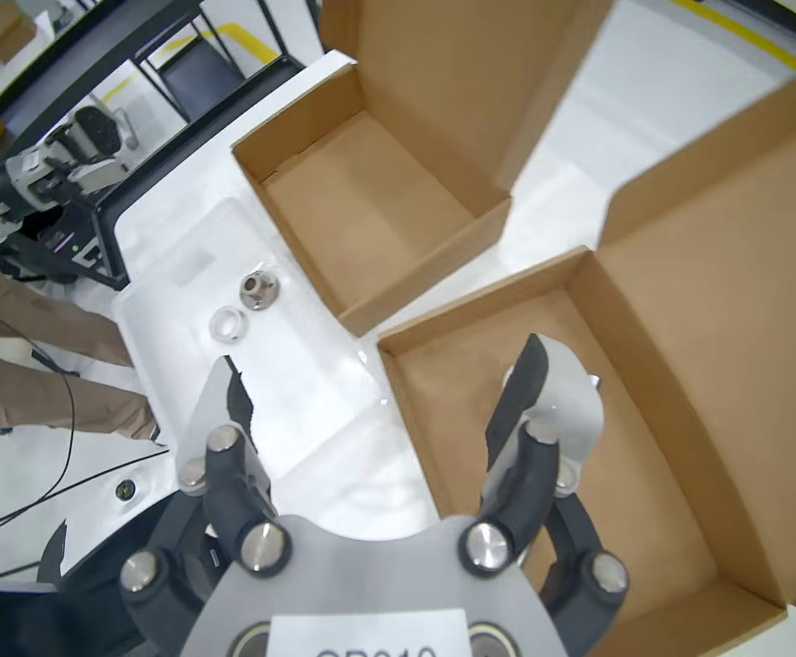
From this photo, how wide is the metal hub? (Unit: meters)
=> The physical width of the metal hub comes out to 0.050 m.
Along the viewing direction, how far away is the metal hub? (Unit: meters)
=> Along the camera's viewing axis, the metal hub is 0.385 m out.
